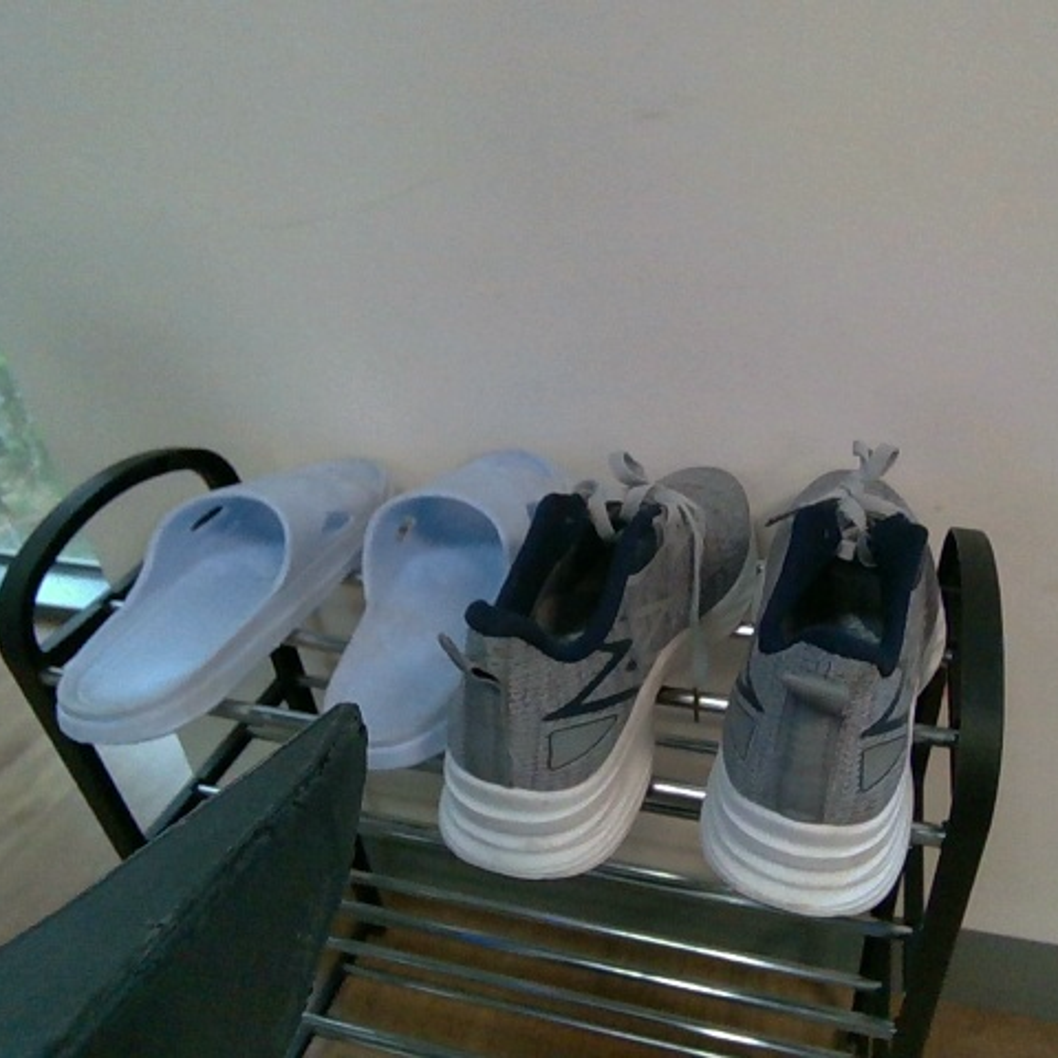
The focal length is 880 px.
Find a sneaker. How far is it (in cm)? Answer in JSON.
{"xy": [807, 805], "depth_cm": 33.2}
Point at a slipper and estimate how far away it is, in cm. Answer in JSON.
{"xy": [250, 556], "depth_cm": 49.8}
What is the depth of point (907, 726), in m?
0.342
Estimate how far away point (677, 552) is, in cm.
40.6
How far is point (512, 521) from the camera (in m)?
0.488
